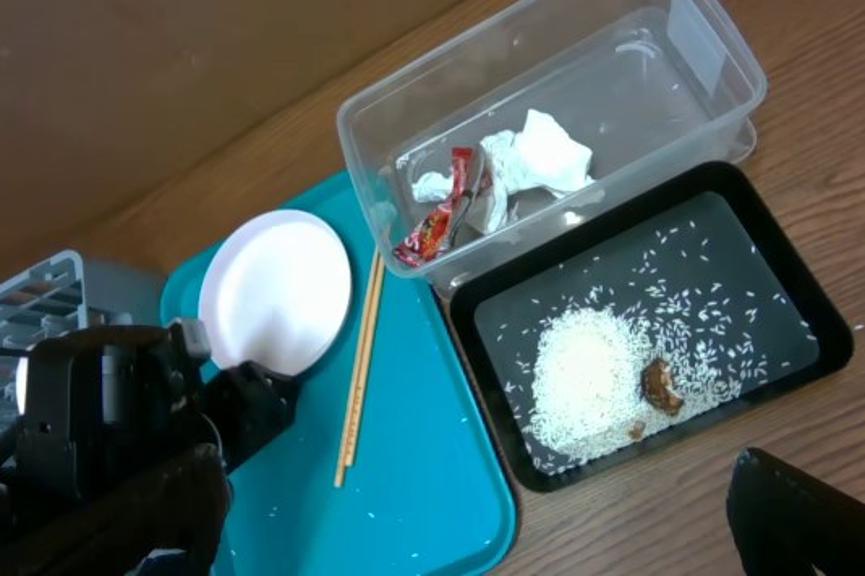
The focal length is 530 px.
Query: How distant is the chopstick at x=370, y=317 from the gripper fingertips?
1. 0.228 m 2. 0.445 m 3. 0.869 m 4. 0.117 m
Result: 2
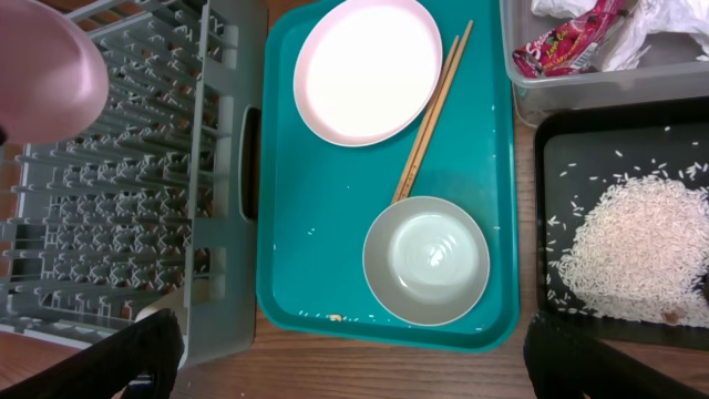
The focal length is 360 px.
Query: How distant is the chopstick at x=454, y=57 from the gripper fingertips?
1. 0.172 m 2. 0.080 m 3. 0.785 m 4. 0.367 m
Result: 4
